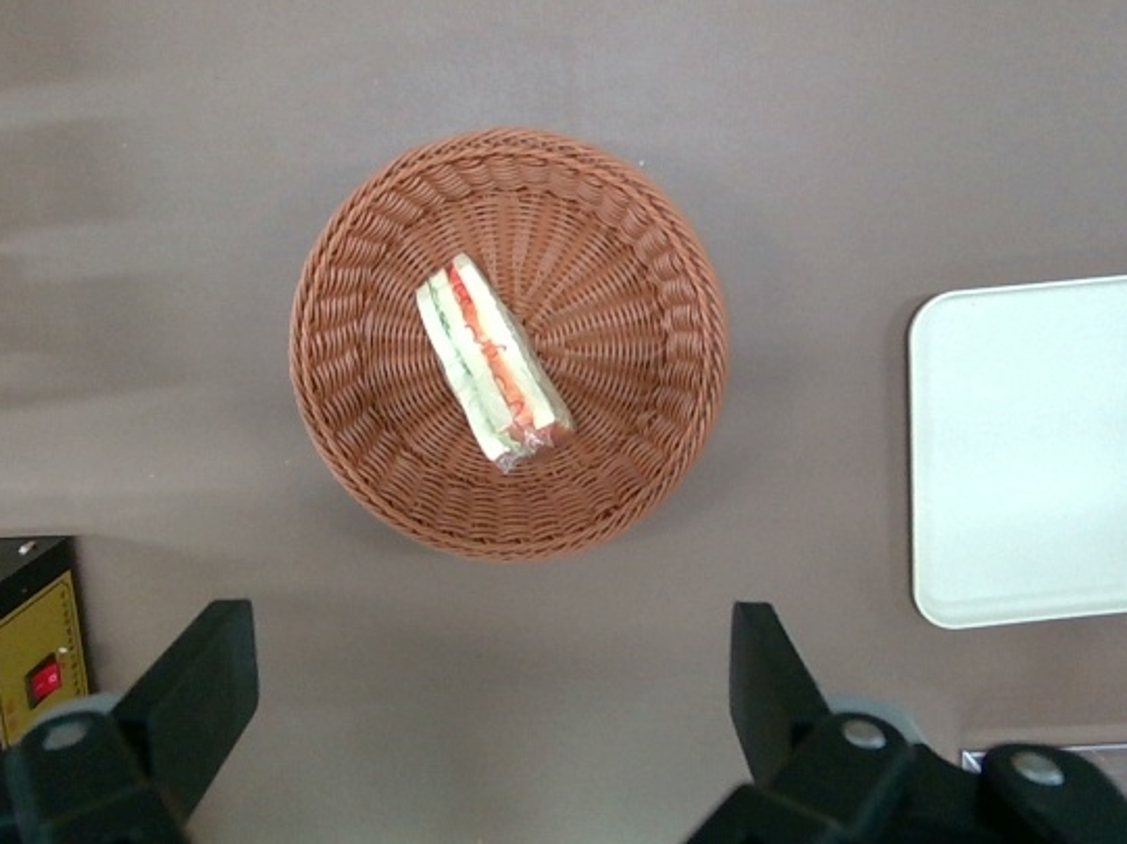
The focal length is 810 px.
- If an object at the centre and the tray at (1075, 447) were listed from left to right, would the tray at (1075, 447) be listed after or before the centre object?
(A) after
(B) before
- A
- If a robot planned a grasp for the basket at (357, 409) assuming it was the size of the sandwich at (490, 365), would it overestimate or underestimate the object's width?
(A) underestimate
(B) overestimate
- A
- Would lifting the basket at (357, 409) straight up in the picture leave it on the right side of the image?
(A) no
(B) yes
- A
